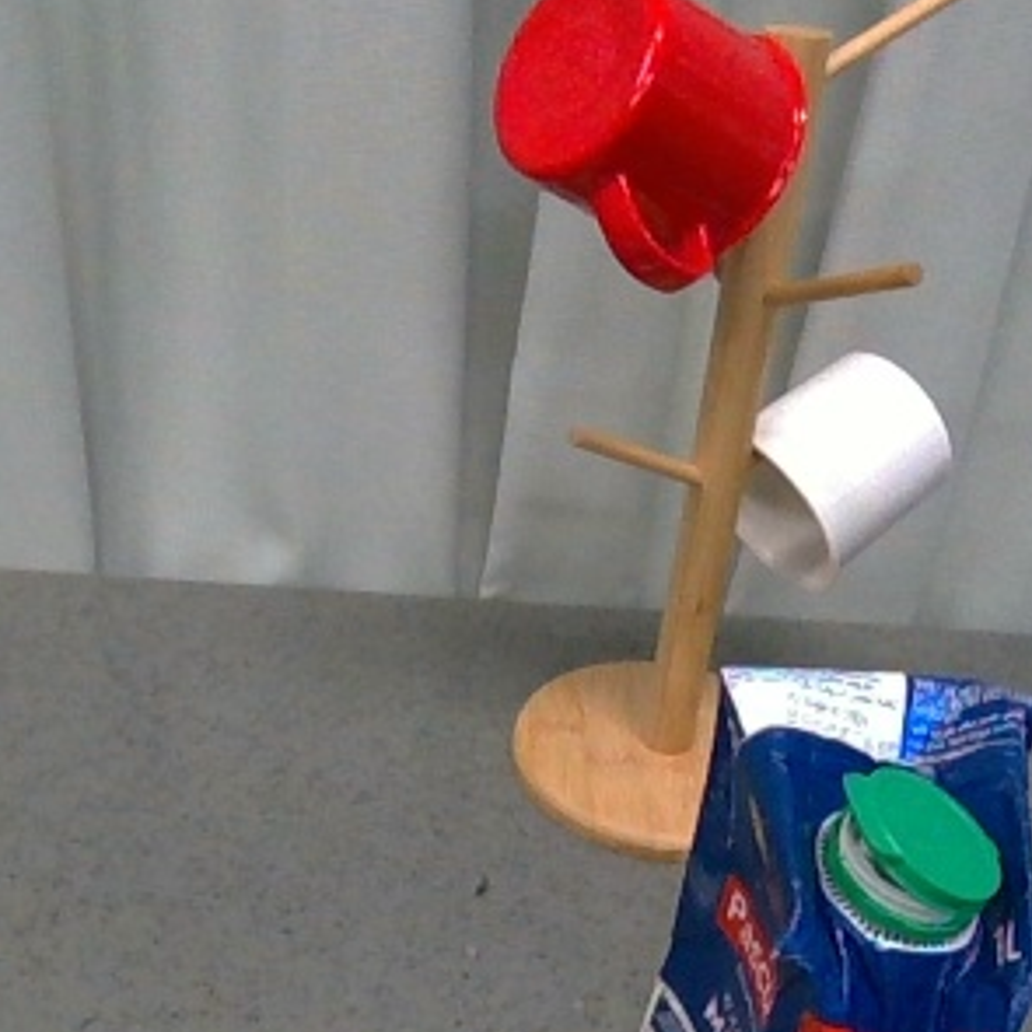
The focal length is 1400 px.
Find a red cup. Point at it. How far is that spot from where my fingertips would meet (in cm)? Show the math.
Where the fingertips would meet: pixel (555, 968), depth ≈ 10.2 cm
Red cup: pixel (652, 113), depth ≈ 38.9 cm
Forward = object depth - fingertip depth = 38.9 - 10.2 = 28.7 cm
Right of the fingertips ≈ 5.6 cm
Down from the fingertips ≈ -18.7 cm
Distance = √(forward² + right² + down²) = √(28.7² + 5.6² + (-18.7)²) = 34.7 cm
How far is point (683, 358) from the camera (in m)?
0.623
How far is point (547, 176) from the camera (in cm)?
40.8
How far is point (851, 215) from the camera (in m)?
0.587
